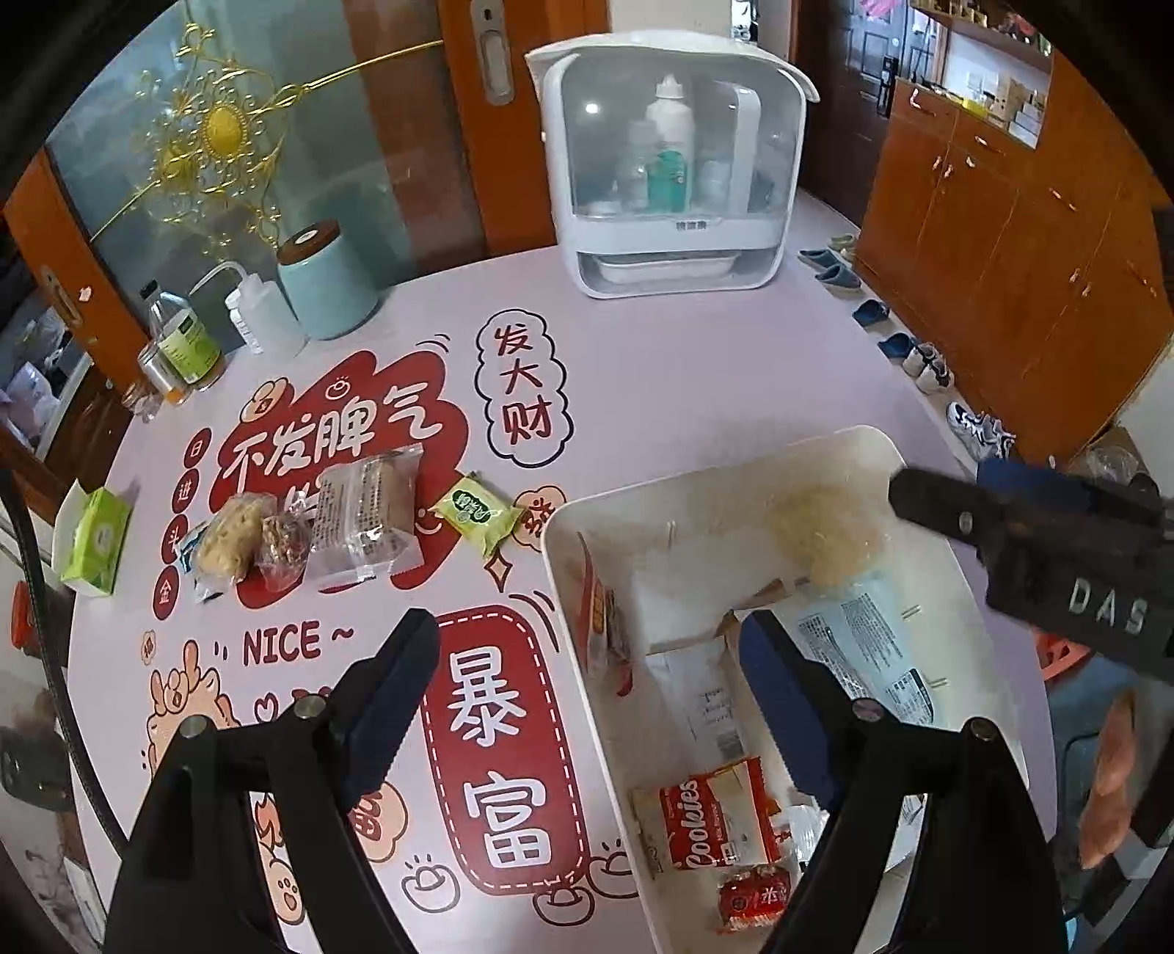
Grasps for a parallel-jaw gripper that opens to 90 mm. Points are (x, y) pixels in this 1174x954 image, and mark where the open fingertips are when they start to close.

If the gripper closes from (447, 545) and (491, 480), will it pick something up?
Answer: Yes

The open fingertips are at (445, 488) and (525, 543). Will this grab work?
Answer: Yes

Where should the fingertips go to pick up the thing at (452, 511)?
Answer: [[451, 544], [503, 490]]

